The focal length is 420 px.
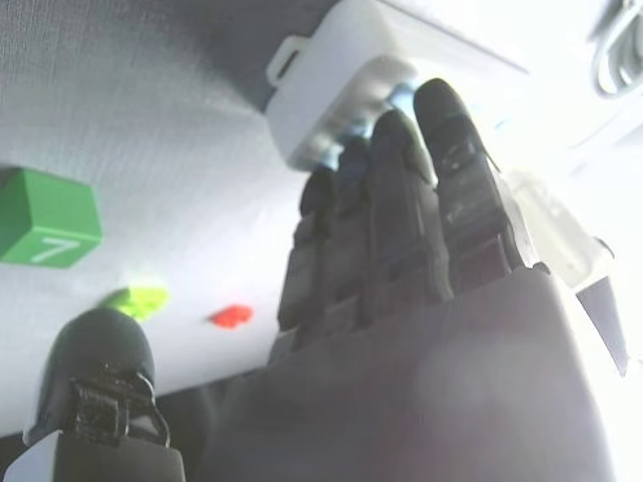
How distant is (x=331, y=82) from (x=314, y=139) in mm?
21

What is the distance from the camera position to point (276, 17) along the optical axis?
15.0 cm

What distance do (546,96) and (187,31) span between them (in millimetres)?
235

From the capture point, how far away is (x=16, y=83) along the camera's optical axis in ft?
0.437

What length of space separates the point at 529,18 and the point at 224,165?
16.2 cm

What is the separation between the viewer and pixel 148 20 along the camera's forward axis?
13.3 cm

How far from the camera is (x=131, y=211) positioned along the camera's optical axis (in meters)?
0.213

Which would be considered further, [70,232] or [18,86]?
[70,232]

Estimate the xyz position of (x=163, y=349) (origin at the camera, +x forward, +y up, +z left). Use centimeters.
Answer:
(44.7, -11.6, 16.9)

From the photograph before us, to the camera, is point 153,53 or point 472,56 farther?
point 472,56

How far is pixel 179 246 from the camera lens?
26.4 cm

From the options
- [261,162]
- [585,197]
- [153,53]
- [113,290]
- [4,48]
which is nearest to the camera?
[4,48]

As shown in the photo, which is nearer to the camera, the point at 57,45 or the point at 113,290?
the point at 57,45

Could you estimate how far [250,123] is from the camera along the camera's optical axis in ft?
0.630

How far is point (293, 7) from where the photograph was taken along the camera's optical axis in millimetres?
149

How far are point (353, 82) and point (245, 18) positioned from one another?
42 mm

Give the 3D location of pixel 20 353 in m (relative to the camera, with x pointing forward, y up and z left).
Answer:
(0.315, -0.086, 0.230)

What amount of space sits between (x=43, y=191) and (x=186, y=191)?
0.066 m

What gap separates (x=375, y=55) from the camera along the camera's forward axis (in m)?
0.141

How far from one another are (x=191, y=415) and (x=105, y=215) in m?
0.589

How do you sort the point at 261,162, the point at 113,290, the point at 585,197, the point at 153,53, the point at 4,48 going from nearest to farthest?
the point at 4,48, the point at 153,53, the point at 261,162, the point at 113,290, the point at 585,197

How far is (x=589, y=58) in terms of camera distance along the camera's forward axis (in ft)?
0.842

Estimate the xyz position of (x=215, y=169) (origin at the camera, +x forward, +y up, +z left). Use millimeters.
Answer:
(210, 36, 52)
